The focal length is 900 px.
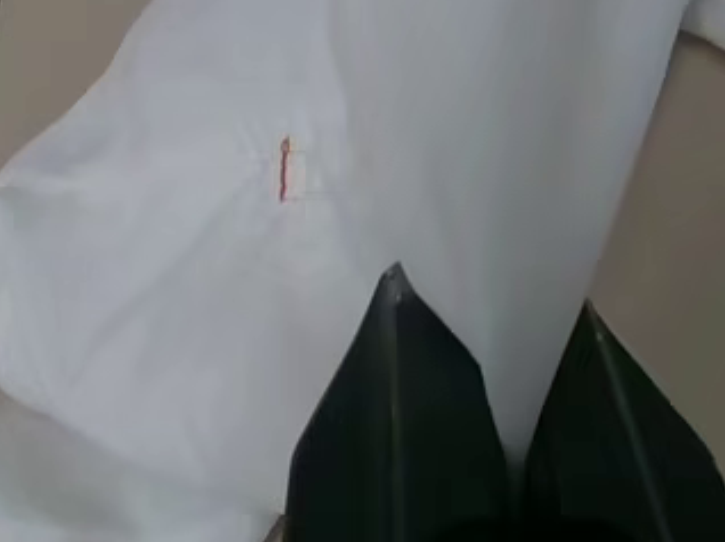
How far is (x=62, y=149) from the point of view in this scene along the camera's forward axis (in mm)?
203

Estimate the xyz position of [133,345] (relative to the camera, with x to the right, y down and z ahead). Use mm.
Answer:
(-46, 15, 184)

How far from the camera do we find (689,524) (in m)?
0.062

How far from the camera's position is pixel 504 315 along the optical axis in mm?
68

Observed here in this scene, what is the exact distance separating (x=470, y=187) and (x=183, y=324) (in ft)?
0.392

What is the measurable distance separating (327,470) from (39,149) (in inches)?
6.45

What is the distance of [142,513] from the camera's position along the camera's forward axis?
177 mm

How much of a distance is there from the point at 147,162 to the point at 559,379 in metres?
0.144

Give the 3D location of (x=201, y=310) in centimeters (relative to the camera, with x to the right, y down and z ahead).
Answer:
(-3.2, 0.8, 18.1)

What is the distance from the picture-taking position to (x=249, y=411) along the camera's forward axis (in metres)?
0.172

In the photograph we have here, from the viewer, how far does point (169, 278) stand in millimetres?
186

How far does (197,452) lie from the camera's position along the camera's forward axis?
17.4cm

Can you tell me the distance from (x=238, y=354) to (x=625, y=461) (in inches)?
4.70

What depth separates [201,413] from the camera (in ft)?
0.574

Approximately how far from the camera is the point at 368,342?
0.227ft

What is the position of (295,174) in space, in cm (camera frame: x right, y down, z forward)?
(-1.3, -1.9, 17.3)
